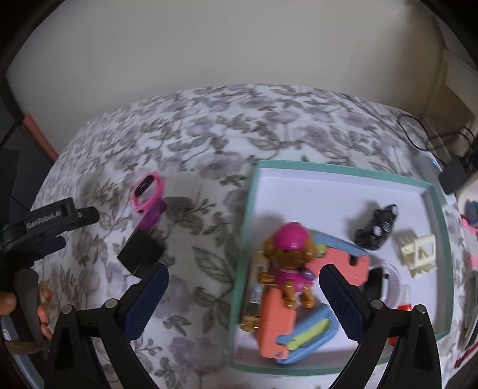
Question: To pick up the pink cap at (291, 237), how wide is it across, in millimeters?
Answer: 29 mm.

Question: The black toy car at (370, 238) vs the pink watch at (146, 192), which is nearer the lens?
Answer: The black toy car.

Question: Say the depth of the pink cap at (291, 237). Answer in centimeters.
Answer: 14.9 cm.

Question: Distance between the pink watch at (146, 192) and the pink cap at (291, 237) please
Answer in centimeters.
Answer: 23.1 cm.

